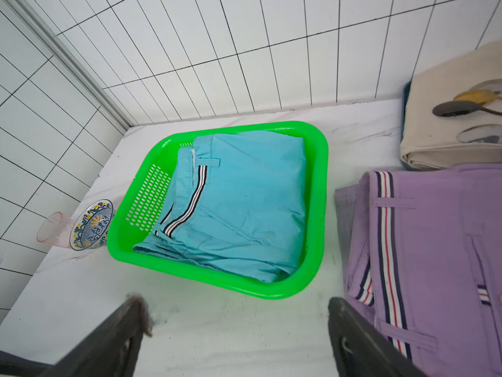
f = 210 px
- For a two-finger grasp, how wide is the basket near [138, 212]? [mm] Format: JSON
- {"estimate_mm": 265}
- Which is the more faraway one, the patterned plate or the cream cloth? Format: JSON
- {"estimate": "patterned plate"}
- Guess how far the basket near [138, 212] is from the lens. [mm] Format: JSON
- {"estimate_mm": 441}
